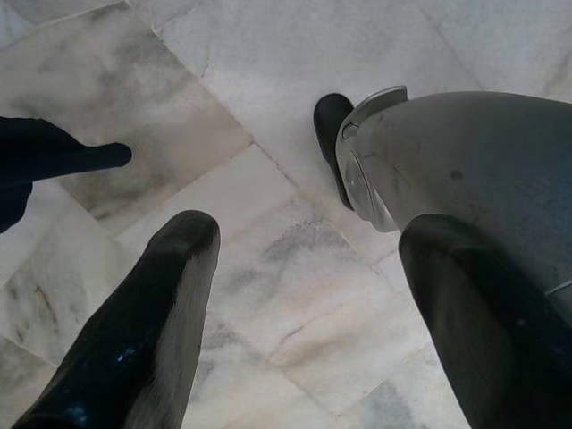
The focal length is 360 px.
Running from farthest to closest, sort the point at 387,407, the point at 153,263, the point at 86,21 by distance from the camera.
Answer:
the point at 387,407
the point at 86,21
the point at 153,263

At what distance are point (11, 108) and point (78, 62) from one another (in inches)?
5.63

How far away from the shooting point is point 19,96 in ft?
1.906

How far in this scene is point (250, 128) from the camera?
0.581 meters

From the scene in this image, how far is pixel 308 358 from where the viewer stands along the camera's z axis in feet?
2.230

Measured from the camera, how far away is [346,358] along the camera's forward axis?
67.7 centimetres

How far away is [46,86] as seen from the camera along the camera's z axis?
1.889ft

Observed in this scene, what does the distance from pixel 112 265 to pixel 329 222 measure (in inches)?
15.84

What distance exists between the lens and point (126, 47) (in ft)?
1.829

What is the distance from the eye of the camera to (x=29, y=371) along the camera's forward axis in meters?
0.718

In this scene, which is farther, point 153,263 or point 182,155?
point 182,155

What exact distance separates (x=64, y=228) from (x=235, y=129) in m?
0.360

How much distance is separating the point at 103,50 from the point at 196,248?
2.013 feet

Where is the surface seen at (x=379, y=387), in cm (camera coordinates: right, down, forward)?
(17.7, 33.5, 69.1)

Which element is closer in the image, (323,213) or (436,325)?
(436,325)

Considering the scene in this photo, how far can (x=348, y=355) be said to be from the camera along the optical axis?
0.675 meters

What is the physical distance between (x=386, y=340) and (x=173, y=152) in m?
0.509

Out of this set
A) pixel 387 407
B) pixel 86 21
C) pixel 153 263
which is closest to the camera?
pixel 153 263

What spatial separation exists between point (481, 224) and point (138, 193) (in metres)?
0.615

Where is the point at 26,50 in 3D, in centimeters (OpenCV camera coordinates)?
(-41.8, -26.2, 56.3)

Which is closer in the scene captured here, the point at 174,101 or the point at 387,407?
the point at 174,101

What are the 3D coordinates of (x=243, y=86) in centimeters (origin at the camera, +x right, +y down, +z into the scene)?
(-7.0, -20.4, 56.5)

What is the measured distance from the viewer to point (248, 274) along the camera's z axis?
642mm
